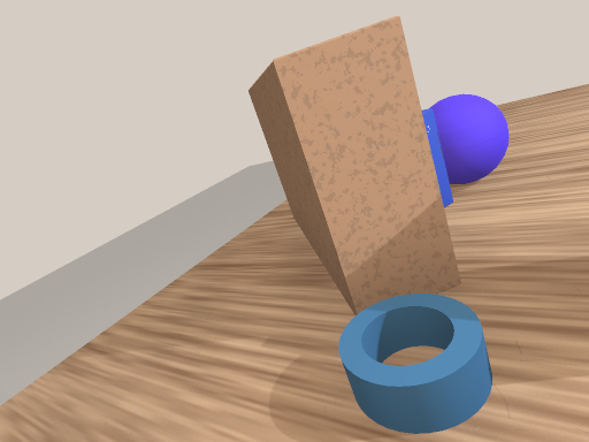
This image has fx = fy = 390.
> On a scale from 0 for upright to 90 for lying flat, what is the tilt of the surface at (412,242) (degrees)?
0
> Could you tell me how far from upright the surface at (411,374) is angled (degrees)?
90
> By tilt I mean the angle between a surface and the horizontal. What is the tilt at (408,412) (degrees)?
90
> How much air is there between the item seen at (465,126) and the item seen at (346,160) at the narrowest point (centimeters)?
4.9
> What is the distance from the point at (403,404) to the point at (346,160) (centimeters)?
9.1
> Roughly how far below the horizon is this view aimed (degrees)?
17
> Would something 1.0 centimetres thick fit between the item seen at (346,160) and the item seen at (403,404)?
yep
